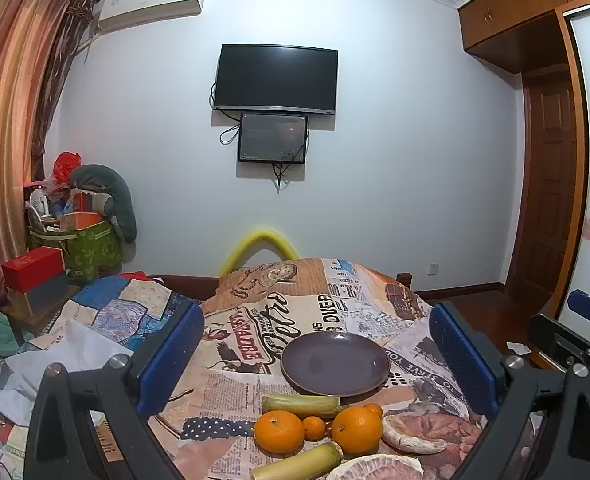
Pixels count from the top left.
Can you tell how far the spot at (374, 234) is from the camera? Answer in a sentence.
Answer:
Its depth is about 1.76 m.
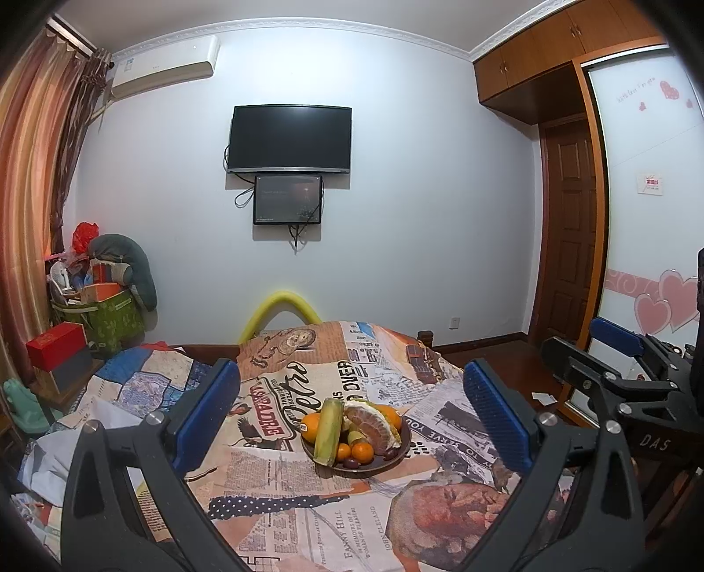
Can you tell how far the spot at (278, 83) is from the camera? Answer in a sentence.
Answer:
Its depth is about 1.33 m.
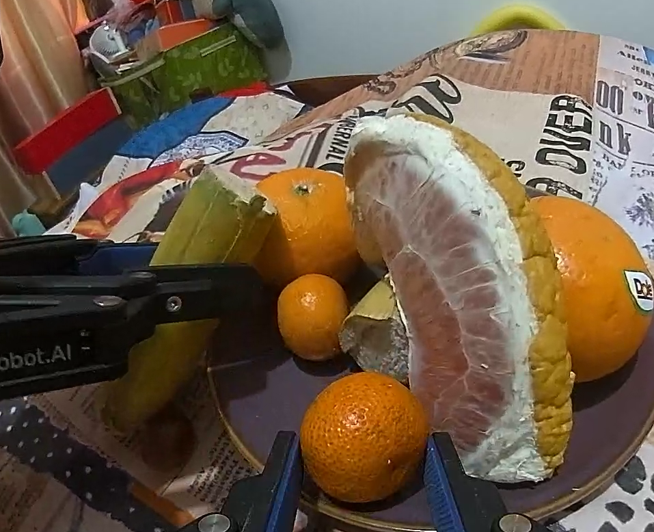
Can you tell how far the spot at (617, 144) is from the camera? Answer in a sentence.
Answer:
Its depth is about 0.29 m.
